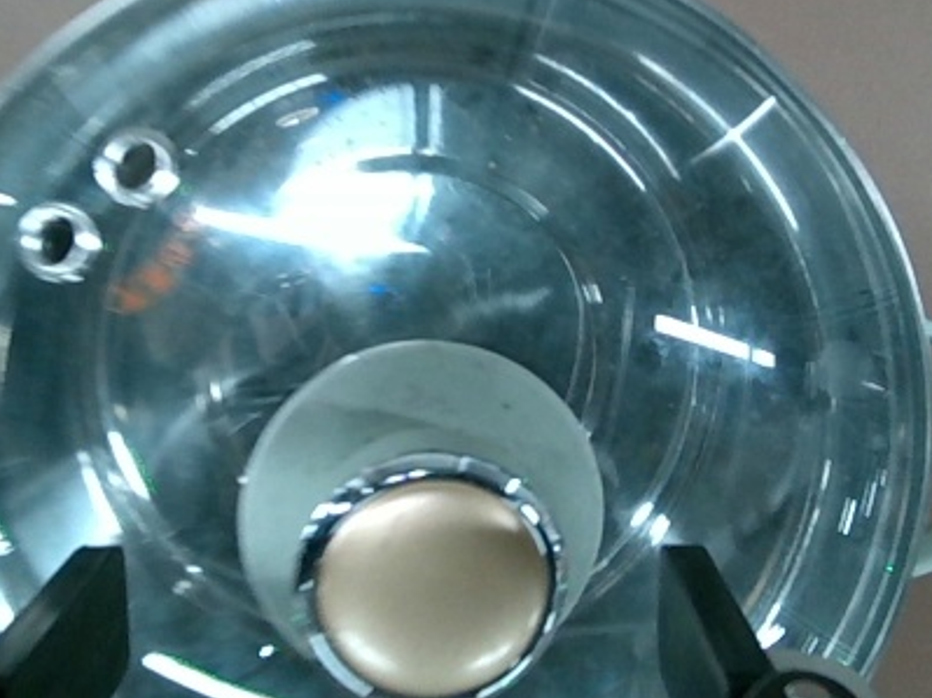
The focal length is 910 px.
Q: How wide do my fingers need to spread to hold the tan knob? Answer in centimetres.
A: 3.8
